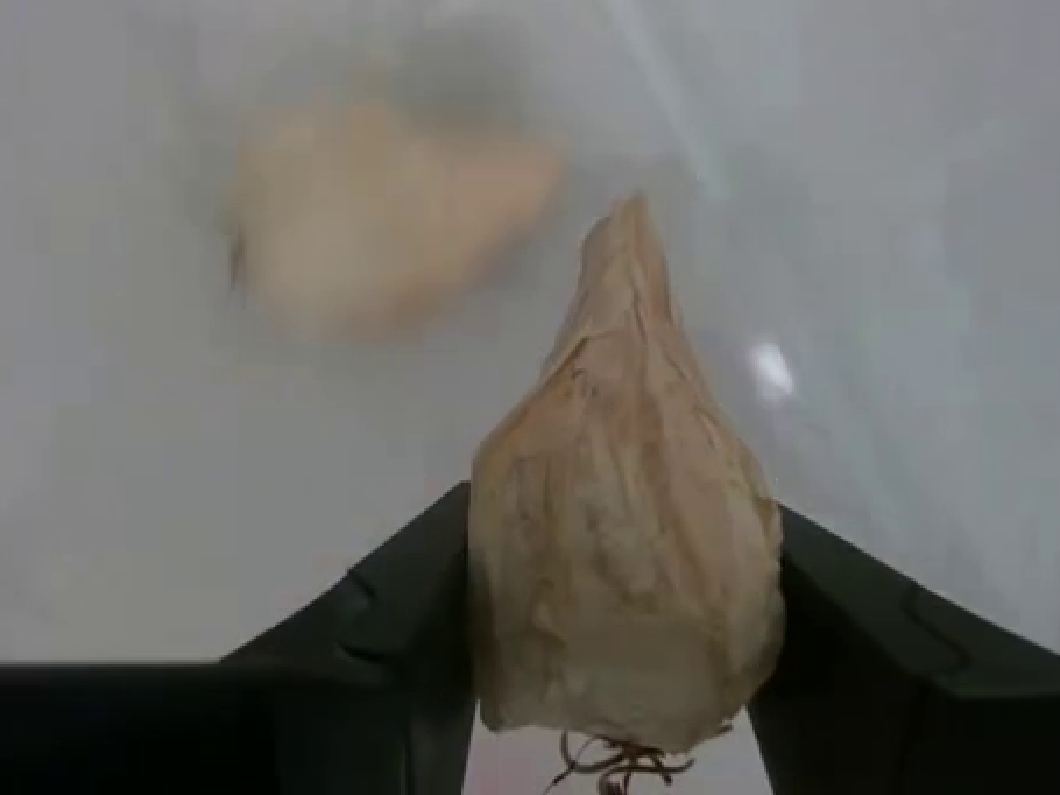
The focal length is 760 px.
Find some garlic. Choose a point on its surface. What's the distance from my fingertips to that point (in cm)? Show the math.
Where the fingertips would meet: at (615, 509), depth ≈ 10.9 cm
Garlic: at (625, 535), depth ≈ 7.2 cm
Ahead = object depth - fingertip depth = 7.2 - 10.9 = -3.7 cm
Right of the fingertips ≈ -0.3 cm
Down from the fingertips ≈ -0.4 cm
Distance = sqrt(ahead^2 + right^2 + down^2) = sqrt((-3.7)^2 + (-0.3)^2 + (-0.4)^2) = 3.7 cm
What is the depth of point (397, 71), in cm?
15.0
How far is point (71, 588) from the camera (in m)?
0.182
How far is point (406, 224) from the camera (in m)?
0.131
